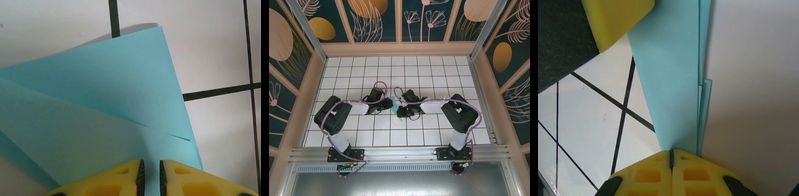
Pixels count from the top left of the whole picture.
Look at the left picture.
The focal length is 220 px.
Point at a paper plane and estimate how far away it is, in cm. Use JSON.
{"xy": [100, 99], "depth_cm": 8.7}
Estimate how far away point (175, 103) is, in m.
0.110
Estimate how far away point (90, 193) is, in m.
0.071
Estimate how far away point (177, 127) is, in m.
0.110
